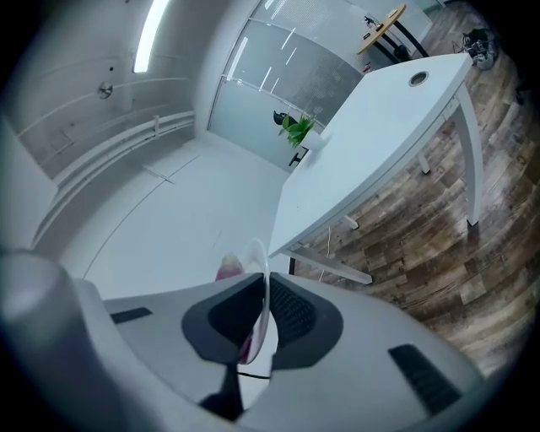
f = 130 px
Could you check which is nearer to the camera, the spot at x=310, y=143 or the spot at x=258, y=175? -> The nearer one is the spot at x=310, y=143.
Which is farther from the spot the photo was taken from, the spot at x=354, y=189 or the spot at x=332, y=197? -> Probably the spot at x=332, y=197.
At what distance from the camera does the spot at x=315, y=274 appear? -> Roughly 1237 mm from the viewpoint.
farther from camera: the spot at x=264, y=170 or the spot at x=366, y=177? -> I think the spot at x=264, y=170.
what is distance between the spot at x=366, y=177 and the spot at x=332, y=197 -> It comes to 103 mm.
